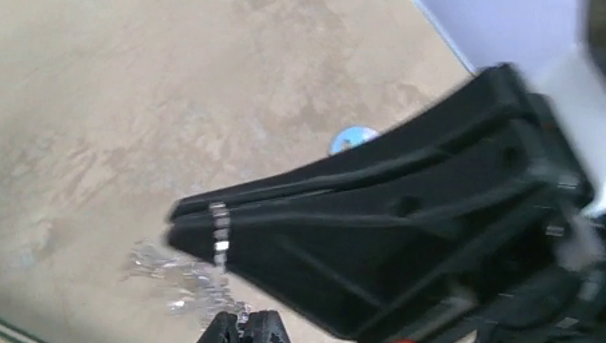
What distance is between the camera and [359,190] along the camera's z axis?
0.189 m

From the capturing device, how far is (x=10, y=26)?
0.427 metres

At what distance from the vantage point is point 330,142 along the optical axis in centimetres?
55.4

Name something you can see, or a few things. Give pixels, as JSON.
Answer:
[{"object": "silvery chain", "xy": [178, 280]}]

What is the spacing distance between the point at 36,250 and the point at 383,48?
402 mm

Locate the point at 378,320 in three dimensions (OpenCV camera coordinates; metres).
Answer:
(0.027, 0.055, 0.207)

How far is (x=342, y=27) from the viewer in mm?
602

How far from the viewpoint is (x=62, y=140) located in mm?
424

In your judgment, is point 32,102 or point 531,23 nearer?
point 32,102

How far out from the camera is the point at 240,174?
49.5 cm

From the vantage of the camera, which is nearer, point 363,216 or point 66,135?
point 363,216

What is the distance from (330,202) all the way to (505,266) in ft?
0.196

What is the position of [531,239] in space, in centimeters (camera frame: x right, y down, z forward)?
(7.0, 2.1, 17.7)

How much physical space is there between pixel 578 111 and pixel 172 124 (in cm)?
35.0

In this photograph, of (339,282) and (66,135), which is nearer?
(339,282)

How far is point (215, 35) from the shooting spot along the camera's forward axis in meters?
0.519

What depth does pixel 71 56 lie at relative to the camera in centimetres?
44.5

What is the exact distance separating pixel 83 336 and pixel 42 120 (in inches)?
6.34
